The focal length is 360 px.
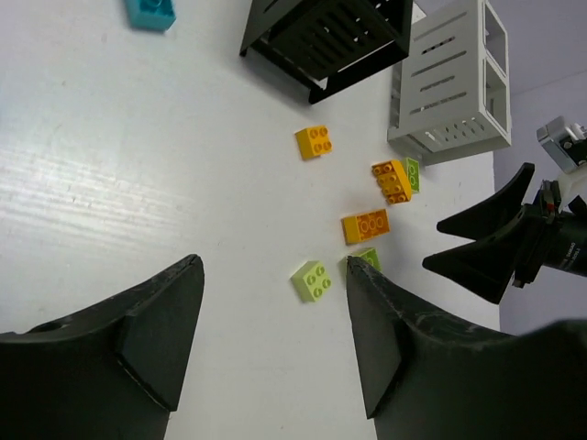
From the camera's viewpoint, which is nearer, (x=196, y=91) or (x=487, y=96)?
(x=196, y=91)

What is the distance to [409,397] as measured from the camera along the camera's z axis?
7.3cm

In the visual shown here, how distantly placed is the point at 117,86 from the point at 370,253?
31.8cm

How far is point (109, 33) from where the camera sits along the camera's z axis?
28.6 centimetres

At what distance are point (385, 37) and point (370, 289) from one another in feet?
0.960

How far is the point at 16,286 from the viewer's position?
0.757ft

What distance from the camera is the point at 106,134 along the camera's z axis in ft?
0.907

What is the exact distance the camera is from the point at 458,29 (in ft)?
1.570

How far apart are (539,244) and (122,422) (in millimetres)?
359

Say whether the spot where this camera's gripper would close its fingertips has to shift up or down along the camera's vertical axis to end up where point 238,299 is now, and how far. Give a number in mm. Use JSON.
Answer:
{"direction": "down", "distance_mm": 54}

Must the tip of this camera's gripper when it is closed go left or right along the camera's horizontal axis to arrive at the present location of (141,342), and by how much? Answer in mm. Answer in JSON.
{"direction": "left", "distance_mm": 30}

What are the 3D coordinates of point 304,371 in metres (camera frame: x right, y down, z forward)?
(0.019, 0.156, 0.379)

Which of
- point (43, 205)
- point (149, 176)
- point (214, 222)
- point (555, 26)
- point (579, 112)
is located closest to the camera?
point (43, 205)

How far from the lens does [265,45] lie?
37.0cm

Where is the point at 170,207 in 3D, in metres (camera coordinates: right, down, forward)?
(-0.098, -0.013, 0.303)

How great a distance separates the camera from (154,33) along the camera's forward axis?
1.021ft

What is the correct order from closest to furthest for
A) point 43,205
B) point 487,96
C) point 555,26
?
point 43,205 < point 487,96 < point 555,26

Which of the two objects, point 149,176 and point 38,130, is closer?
point 38,130

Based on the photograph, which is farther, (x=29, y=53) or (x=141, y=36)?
(x=141, y=36)

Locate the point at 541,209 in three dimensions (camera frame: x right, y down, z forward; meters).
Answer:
(0.220, -0.012, 0.307)

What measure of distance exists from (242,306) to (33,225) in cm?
18.0

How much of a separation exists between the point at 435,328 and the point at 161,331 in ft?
0.237

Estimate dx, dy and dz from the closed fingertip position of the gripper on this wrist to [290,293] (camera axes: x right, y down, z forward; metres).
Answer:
(0.009, 0.057, 0.228)

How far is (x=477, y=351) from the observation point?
4.7 centimetres

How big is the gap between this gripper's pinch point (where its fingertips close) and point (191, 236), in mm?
181

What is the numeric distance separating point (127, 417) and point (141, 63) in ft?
0.970

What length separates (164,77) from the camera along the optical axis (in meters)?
0.312
